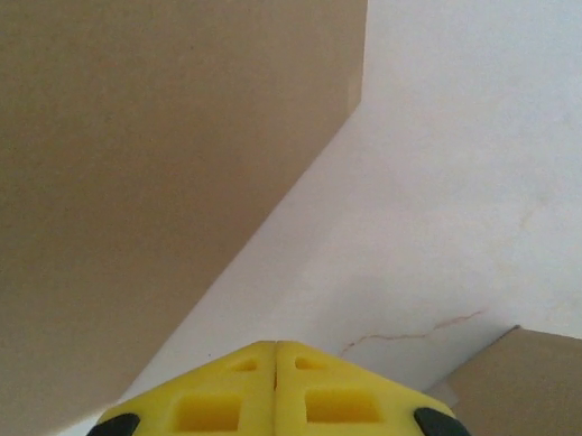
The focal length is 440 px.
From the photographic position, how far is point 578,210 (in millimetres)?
228

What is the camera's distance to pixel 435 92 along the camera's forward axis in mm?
249

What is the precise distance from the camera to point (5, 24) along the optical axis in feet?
0.180

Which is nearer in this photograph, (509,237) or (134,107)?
(134,107)

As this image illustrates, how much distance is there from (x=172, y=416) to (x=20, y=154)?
49 millimetres

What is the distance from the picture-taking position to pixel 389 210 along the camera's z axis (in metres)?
0.241

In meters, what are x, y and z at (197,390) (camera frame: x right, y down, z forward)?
(-0.015, 0.028, 0.072)

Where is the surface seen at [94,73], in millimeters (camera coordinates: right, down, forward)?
(-34, -25, 73)

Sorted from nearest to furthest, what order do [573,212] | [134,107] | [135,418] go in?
[135,418], [134,107], [573,212]

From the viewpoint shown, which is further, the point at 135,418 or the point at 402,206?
the point at 402,206

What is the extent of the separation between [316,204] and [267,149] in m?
0.081

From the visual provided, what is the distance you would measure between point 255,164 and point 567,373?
0.131 m

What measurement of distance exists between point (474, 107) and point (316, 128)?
96 mm

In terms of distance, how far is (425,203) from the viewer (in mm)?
239

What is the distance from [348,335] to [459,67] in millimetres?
161

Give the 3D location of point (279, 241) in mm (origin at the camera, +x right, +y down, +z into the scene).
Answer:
(-6, 13, 247)

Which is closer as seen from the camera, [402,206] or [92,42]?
[92,42]

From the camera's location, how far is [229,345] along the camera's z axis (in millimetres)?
241

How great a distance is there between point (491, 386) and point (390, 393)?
0.436 ft

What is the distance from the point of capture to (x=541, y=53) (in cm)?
24.4

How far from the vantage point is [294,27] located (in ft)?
0.410

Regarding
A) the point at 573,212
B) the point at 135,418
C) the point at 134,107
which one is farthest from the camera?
the point at 573,212

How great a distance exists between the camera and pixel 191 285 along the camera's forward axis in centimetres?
20.9
